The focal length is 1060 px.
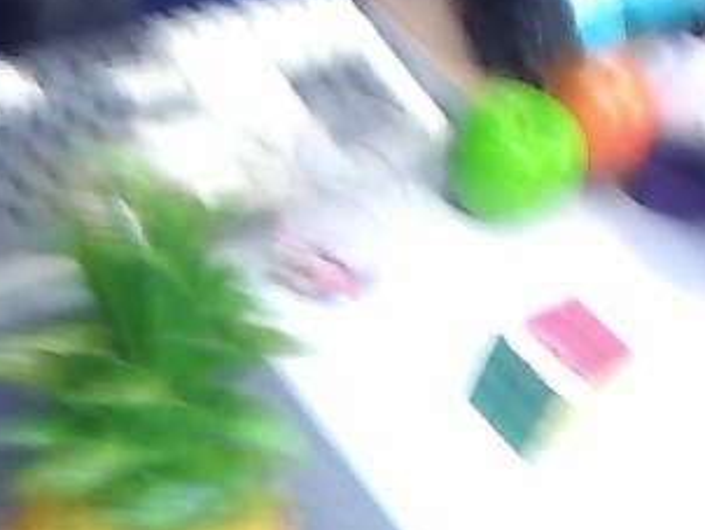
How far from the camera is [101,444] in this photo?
315mm

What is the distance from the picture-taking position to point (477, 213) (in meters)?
0.66

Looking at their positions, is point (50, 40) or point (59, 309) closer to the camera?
point (59, 309)

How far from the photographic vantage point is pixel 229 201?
1.916 feet

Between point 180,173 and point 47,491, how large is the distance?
0.28m

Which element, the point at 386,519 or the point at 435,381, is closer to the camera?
the point at 386,519

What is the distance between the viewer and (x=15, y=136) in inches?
22.27

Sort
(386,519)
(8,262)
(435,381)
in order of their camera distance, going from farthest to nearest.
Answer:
(435,381), (8,262), (386,519)

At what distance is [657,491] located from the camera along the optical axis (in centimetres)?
54.8

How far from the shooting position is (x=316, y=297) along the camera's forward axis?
581 mm

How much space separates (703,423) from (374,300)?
7.63 inches

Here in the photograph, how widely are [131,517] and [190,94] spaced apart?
1.153 ft

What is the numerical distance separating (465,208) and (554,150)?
7.2 cm

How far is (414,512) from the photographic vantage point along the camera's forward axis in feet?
1.67

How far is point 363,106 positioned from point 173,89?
11.8 cm

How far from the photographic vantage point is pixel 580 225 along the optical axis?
2.269 ft

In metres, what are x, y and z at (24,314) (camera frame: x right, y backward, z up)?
(-0.162, -0.519, -0.024)

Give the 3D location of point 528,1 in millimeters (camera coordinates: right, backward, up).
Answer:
(118, -727, 176)

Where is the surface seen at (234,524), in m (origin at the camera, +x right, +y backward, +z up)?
(-0.037, -0.327, -0.081)

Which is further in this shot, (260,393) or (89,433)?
(260,393)

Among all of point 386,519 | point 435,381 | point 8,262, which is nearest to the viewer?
point 386,519

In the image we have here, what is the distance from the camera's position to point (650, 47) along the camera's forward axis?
752 millimetres

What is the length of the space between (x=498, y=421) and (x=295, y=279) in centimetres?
13.3
